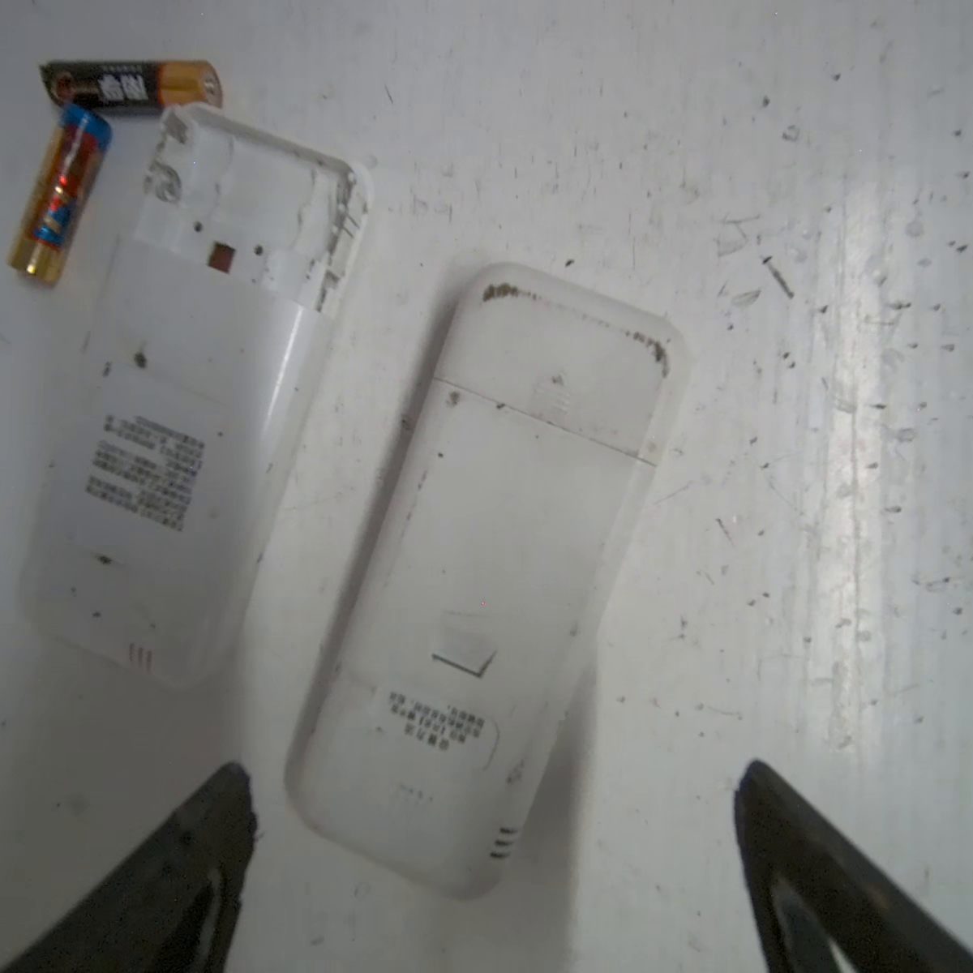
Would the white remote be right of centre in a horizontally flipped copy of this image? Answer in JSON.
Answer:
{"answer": "yes"}
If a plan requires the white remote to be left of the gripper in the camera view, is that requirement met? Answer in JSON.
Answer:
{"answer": "yes"}
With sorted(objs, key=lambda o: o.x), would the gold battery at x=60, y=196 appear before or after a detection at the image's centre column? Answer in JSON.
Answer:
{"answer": "before"}
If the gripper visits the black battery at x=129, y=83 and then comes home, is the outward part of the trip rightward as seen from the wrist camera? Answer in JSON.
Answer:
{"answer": "no"}
